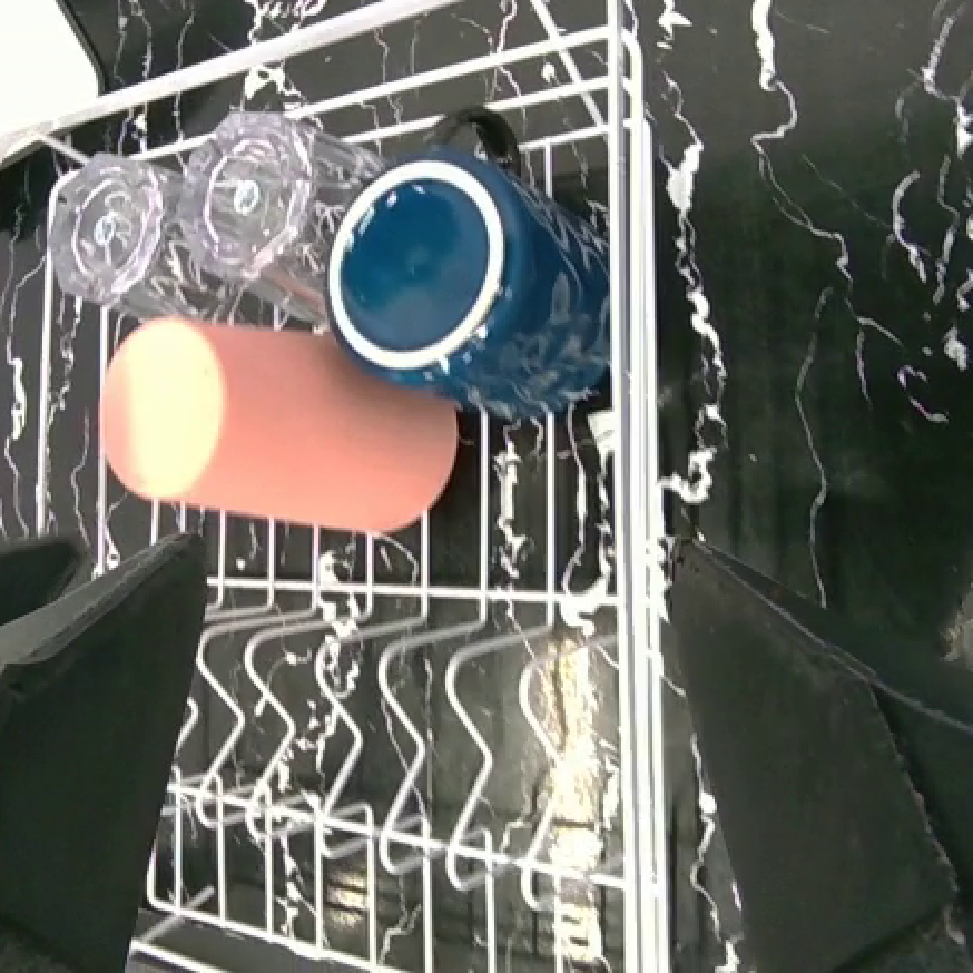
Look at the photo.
Question: Imagine arms parked at each side of the frame. Which arm, right or left, would need to stretch more to reach the salmon-pink tumbler?
Answer: right

Question: Would pulling the navy mug toward the salmon-pink tumbler mean dragging it to the right in the image?
Answer: no

